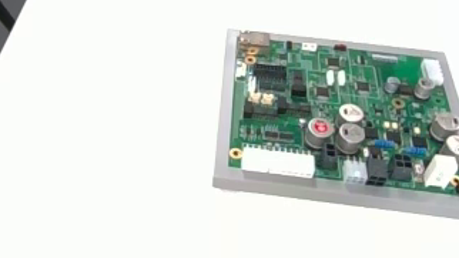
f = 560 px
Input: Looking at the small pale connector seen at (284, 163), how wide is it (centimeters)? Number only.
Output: 2.0
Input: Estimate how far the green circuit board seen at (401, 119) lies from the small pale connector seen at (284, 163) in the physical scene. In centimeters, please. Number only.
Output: 11.2
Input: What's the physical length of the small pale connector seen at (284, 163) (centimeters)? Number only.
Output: 5.1
